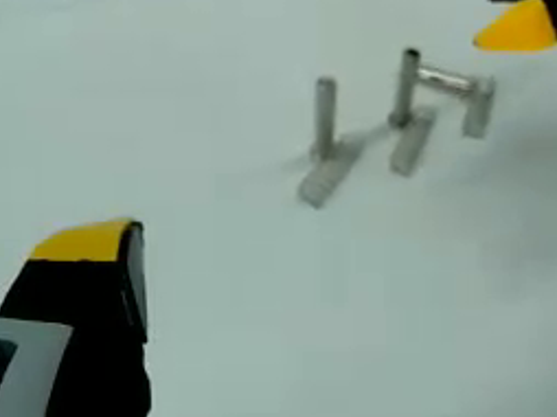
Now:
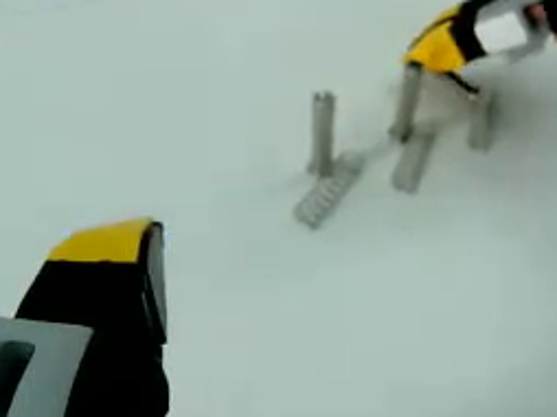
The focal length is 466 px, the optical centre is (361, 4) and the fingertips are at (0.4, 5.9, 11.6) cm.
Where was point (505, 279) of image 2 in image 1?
[503, 261]
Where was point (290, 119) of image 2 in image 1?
[292, 105]
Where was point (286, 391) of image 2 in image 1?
[284, 364]
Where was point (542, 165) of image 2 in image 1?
[540, 154]
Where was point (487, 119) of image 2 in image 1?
[483, 108]
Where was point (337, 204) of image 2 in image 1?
[338, 186]
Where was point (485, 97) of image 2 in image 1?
[482, 87]
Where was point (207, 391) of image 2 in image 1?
[205, 366]
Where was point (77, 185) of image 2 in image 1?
[85, 174]
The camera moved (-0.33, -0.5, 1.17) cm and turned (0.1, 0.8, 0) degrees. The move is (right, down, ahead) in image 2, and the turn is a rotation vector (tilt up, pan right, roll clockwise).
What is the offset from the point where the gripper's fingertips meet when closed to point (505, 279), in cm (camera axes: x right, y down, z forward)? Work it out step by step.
Match in image 1: (503, 261)
Lens distortion: too large to triangulate
Depth by eye ~ 20.3 cm
Right of the camera ~ 7.4 cm
Down from the camera ~ 14.3 cm
From the fingertips = (right, down, depth) - fingertips = (7.4, 14.3, 20.3) - (0.4, 5.9, 11.6) = (7.0, 8.4, 8.7) cm
Between the fingers? no
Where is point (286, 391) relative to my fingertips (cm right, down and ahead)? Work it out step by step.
Match in image 1: (284, 364)
Lens distortion: too large to triangulate
Depth by eye ~ 14.6 cm
Right of the camera ~ -3.2 cm
Down from the camera ~ 16.6 cm
From the fingertips = (right, down, depth) - fingertips = (-3.2, 16.6, 14.6) - (0.4, 5.9, 11.6) = (-3.6, 10.7, 3.0) cm
Between the fingers? no
